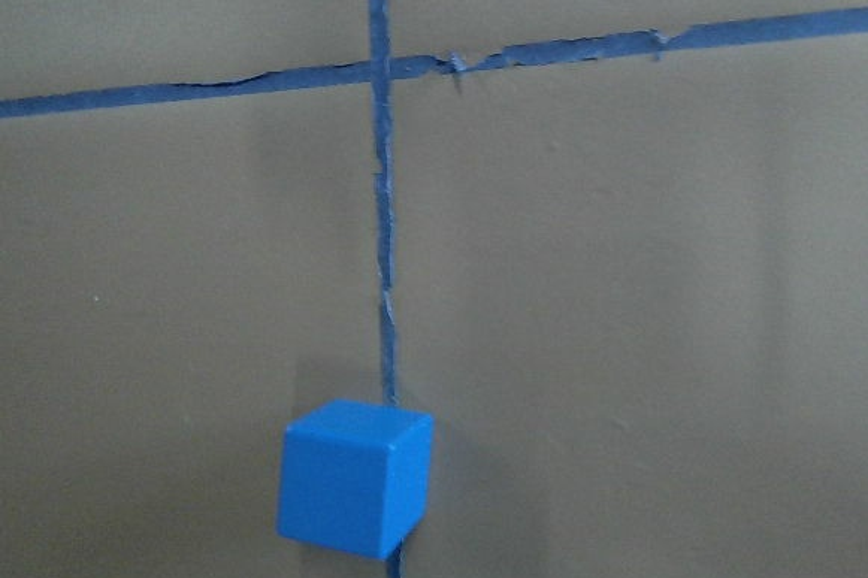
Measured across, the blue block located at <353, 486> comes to 67 mm.
